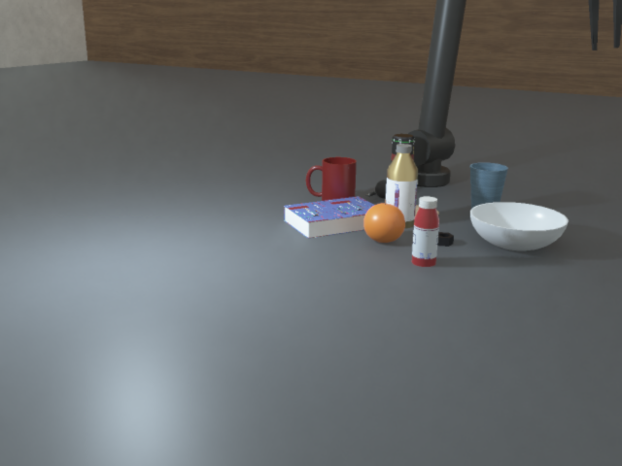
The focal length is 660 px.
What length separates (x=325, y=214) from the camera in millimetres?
1327

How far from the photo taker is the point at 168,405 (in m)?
0.751

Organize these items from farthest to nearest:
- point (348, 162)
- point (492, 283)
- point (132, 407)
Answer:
1. point (348, 162)
2. point (492, 283)
3. point (132, 407)

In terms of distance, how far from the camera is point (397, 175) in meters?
1.314

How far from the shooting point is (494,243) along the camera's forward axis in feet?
4.022

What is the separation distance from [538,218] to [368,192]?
43.2 centimetres

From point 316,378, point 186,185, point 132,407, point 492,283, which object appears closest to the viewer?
point 132,407

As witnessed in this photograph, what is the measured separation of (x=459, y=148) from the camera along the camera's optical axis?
6.915ft

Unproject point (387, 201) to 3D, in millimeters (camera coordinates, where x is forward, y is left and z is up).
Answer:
(1350, -155, 64)

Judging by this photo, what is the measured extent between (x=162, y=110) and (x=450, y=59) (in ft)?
5.060

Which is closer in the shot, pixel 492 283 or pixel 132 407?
pixel 132 407

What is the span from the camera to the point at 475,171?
1.409 meters

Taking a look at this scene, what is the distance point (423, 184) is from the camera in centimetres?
165.0

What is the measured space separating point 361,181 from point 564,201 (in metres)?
0.491

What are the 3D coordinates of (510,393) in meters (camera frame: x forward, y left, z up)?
(0.781, -0.235, -0.189)

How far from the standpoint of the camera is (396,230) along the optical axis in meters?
1.234

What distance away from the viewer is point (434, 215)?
113.0cm

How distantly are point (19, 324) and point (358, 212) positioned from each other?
671mm

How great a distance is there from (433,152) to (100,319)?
3.148 ft

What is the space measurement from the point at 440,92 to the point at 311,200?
1.337ft

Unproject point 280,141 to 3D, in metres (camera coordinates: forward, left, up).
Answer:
(2.180, 0.101, 0.302)
